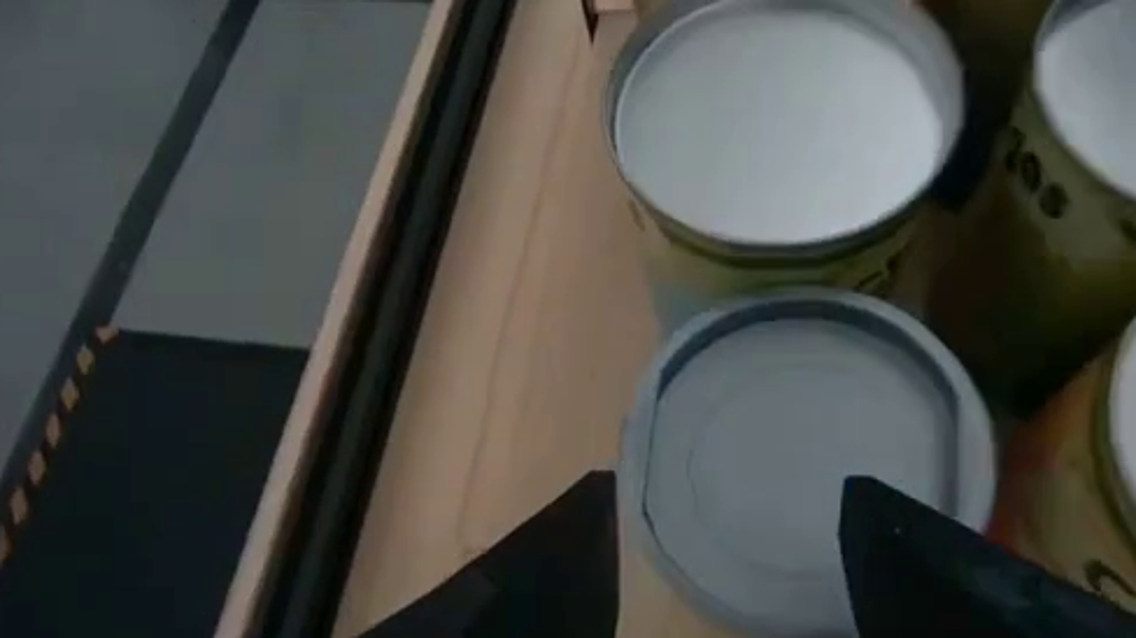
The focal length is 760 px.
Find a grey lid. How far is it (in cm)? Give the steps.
Pixel: (804, 392)
Edge pixels: (661, 568), (937, 340)
Size in the image = √((937 - 661)² + (568 - 340)²) = 358 px
Real size ≈ 5.1 cm
Distance from the camera = focal length × real size / size in the image = 760 × 5.1 / 358 = 10.8 cm
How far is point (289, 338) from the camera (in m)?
1.207
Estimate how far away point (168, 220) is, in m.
1.316
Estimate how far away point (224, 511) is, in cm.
105.8
